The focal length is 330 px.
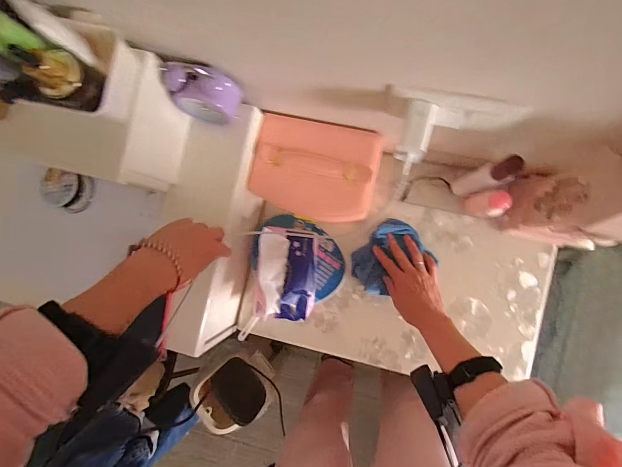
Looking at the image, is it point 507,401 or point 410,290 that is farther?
point 410,290

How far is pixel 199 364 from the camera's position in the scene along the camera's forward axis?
3.483ft

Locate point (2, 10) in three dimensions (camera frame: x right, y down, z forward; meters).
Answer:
(-0.287, -0.209, 0.321)

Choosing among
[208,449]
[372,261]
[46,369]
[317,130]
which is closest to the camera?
[46,369]

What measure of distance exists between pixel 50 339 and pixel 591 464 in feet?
1.596

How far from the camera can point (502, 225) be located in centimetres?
55.9

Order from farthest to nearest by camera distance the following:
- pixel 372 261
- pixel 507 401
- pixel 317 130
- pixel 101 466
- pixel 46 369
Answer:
1. pixel 101 466
2. pixel 372 261
3. pixel 317 130
4. pixel 507 401
5. pixel 46 369

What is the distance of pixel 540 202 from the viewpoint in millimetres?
494

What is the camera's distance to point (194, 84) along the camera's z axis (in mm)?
435

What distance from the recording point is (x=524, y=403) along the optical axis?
34.6 centimetres

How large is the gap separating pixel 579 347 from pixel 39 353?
79.8 centimetres

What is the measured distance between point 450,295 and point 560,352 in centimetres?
25.2

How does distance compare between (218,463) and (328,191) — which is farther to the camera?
(218,463)

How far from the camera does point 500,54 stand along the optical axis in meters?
0.519

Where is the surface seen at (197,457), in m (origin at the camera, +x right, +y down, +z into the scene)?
(-0.432, 0.862, 1.280)

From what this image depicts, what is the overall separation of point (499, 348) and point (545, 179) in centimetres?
30.5

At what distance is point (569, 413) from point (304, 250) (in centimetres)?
40.0

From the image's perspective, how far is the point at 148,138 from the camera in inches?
17.88

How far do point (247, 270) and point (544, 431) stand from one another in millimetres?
511

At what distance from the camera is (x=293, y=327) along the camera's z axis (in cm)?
63.0

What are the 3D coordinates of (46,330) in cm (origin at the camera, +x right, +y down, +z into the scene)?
(-21.9, 8.1, 28.3)

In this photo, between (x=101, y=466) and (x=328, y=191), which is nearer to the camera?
(x=328, y=191)

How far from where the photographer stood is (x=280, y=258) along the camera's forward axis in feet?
1.825
